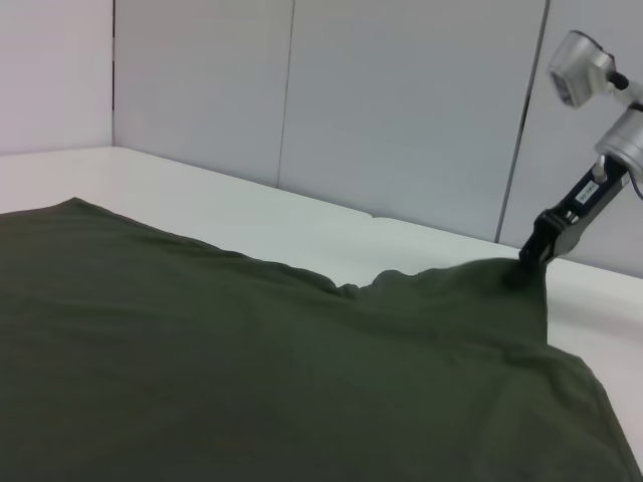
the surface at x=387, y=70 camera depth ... 88.4 cm
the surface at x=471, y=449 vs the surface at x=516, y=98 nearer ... the surface at x=471, y=449
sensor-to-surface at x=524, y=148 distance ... 81.1 cm
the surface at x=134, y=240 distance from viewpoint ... 69.3 cm
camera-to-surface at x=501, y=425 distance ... 41.7 cm
